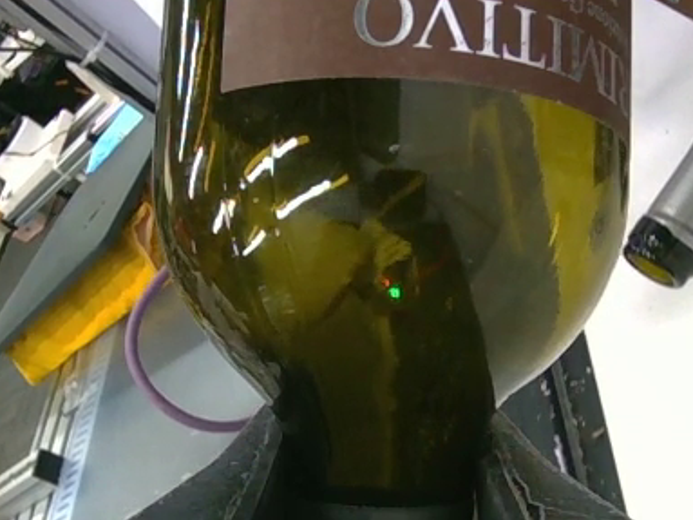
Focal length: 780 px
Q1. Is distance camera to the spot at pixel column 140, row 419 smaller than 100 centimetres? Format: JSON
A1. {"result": true}

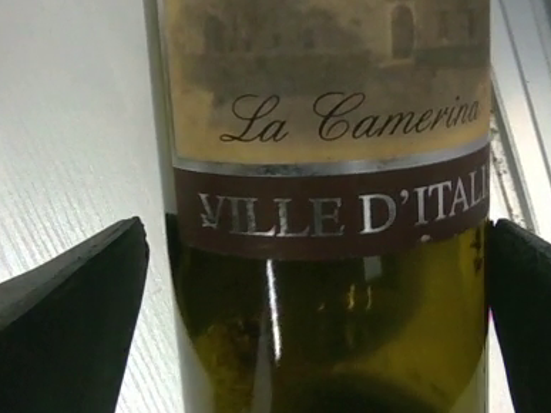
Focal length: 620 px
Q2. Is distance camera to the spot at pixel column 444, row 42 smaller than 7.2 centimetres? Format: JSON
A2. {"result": false}

